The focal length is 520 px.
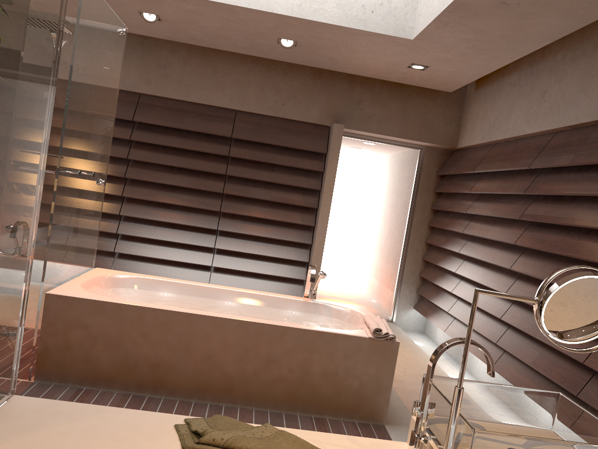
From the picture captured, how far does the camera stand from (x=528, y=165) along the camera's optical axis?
150 inches

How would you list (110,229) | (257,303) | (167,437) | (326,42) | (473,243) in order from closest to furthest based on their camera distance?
(167,437) < (257,303) < (326,42) < (473,243) < (110,229)

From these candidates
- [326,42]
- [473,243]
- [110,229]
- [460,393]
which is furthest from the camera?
[110,229]

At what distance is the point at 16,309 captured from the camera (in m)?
1.29

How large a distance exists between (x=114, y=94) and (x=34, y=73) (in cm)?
251

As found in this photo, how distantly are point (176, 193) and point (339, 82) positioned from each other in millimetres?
2024

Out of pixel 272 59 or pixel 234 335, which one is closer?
pixel 234 335

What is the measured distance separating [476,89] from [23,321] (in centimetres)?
486

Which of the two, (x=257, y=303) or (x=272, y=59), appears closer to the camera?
(x=257, y=303)

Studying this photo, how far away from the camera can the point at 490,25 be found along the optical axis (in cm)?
329

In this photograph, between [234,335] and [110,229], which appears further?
[110,229]

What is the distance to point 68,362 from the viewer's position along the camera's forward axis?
9.38ft

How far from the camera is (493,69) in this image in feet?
13.8

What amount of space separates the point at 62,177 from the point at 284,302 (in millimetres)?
1701

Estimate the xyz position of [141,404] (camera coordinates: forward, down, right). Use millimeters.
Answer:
(2778, 966, -847)

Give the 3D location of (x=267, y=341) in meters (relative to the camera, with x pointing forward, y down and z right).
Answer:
(2.94, 0.66, -0.18)

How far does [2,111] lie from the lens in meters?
1.07

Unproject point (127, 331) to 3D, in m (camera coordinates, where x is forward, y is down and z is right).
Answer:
(2.87, 0.59, -0.95)

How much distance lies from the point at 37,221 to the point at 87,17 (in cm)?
195

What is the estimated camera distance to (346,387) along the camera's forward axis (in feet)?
9.83

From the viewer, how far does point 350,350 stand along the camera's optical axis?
298cm

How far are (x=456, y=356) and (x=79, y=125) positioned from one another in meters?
3.83

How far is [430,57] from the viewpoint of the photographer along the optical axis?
4.16 meters
